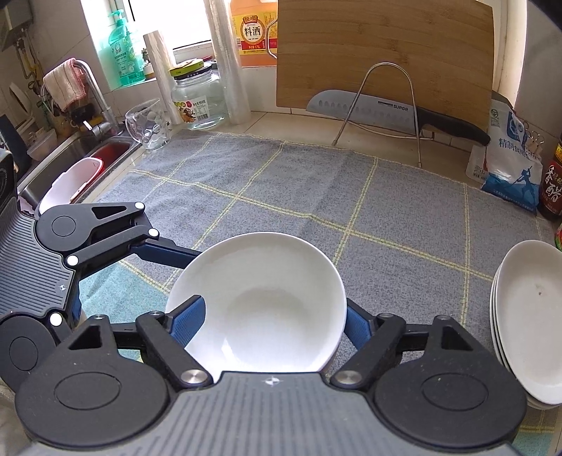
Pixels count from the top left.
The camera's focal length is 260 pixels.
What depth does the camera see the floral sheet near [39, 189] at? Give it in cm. I don't see a floral sheet.
